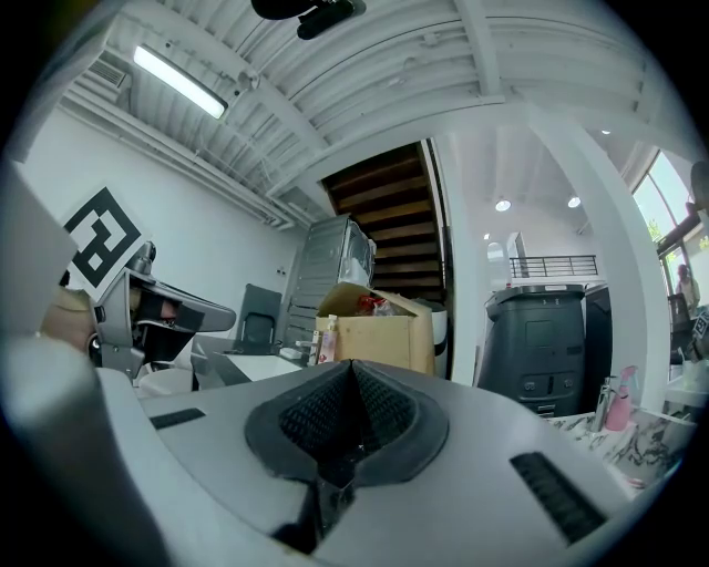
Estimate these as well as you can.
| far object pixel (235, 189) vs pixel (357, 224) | Pixel (235, 189). |
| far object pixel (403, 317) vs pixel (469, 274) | Pixel (469, 274). |
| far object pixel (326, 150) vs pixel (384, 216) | Pixel (384, 216). |
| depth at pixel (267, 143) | 5.0 ft. |
